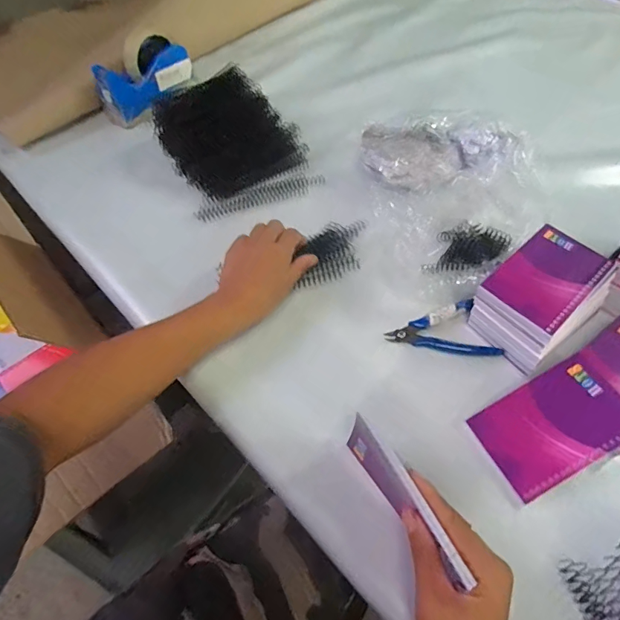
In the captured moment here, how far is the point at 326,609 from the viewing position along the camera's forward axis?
462 millimetres

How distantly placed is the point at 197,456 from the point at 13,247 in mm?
633

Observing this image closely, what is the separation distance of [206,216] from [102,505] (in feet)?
2.57

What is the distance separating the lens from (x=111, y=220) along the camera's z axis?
61.4cm

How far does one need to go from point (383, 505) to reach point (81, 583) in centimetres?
78.8

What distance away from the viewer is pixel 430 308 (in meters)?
0.47

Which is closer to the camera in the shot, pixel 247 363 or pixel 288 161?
pixel 247 363

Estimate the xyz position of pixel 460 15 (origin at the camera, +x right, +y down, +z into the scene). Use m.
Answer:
(0.330, -0.643, 0.859)

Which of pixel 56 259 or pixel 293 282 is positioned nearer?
pixel 293 282

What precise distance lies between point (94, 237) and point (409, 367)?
487mm

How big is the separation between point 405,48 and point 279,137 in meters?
0.43

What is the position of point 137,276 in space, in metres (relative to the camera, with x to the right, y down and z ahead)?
(-0.261, -0.052, 0.631)

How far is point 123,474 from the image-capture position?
0.56m

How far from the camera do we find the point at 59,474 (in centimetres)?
50.9

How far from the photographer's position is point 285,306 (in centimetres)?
47.1

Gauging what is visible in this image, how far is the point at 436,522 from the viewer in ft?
0.95

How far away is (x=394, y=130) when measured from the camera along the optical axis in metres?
0.56

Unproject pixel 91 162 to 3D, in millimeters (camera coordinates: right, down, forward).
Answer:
(-336, -229, 628)

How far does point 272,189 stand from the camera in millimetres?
583

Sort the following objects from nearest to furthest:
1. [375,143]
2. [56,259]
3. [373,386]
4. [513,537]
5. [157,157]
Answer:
1. [513,537]
2. [373,386]
3. [375,143]
4. [157,157]
5. [56,259]

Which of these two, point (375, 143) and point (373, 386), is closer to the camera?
point (373, 386)

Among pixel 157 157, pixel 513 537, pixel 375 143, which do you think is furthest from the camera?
pixel 157 157

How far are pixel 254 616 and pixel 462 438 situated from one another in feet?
0.86
